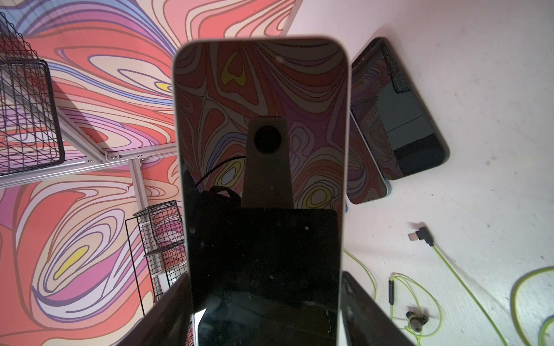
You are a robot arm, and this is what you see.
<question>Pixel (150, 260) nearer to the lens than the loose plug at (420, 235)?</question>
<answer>no</answer>
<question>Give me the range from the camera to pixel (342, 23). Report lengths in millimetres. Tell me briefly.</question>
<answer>The estimated depth of pixel (342, 23) from the camera is 268 millimetres.</answer>
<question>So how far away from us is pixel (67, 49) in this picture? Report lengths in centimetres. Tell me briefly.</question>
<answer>In this image, the depth of pixel (67, 49) is roughly 32.0 centimetres.</answer>
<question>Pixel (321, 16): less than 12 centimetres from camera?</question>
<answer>no</answer>
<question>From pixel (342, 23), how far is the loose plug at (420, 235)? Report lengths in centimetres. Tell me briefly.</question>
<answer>Between pixel (342, 23) and the loose plug at (420, 235), the distance is 27.7 centimetres.</answer>
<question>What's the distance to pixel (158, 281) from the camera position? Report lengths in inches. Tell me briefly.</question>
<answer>Pixel (158, 281) is at a depth of 22.6 inches.</answer>
